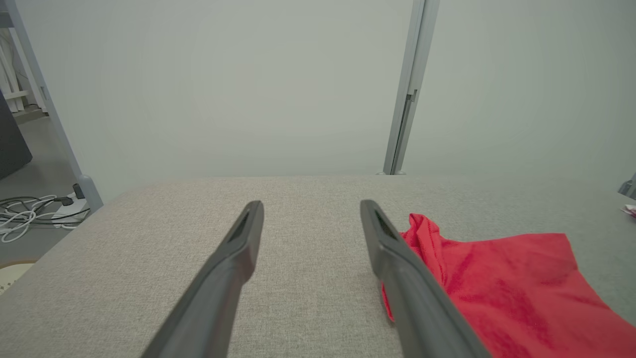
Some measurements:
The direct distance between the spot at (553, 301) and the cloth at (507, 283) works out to 41 millimetres.
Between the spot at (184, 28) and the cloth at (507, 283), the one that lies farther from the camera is the spot at (184, 28).
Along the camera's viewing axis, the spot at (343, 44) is 645 millimetres out.
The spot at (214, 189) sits 436 millimetres from the camera.
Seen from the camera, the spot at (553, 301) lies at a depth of 209 millimetres.
